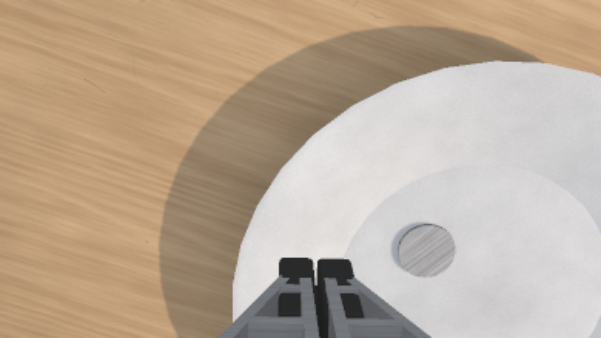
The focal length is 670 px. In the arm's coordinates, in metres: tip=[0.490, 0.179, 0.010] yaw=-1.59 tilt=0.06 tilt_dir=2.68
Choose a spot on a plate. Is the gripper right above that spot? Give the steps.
Plate: at (523, 224)
Spot straight below the gripper: (310, 170)
Error right in the image: about 0.094 m
Error up in the image: about -0.026 m
Image right, in the arm's axes = (cos(yaw), sin(yaw)) = (cos(-1.59), sin(-1.59)) = (-0.019, -1.000)
Image up, in the arm's axes = (-sin(yaw), cos(yaw)) = (1.000, -0.019)
Move = error right * image right + error up * image up = 0.094 * (-0.019, -1.000) + (-0.026) * (1.000, -0.019) = (-0.028, -0.094) m
New position = tip + move = (0.490, 0.179) + (-0.028, -0.094) = (0.462, 0.085) m
Distance to move = sqrt((-0.028)^2 + (-0.094)^2) = 0.098 m
Lined up (within 0.02 m)? 0.098 >= 0.02, so no
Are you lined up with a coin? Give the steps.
Coin: at (426, 250)
Spot straight below the gripper: (310, 170)
Error right in the image: about 0.052 m
Error up in the image: about -0.040 m
Image right, in the arm's axes = (cos(yaw), sin(yaw)) = (cos(-1.59), sin(-1.59)) = (-0.019, -1.000)
Image up, in the arm's axes = (-sin(yaw), cos(yaw)) = (1.000, -0.019)
Move = error right * image right + error up * image up = 0.052 * (-0.019, -1.000) + (-0.040) * (1.000, -0.019) = (-0.041, -0.051) m
New position = tip + move = (0.490, 0.179) + (-0.041, -0.051) = (0.449, 0.128) m
Distance to move = sqrt((-0.041)^2 + (-0.051)^2) = 0.065 m
Lined up (within 0.02 m)? 0.065 >= 0.02, so no
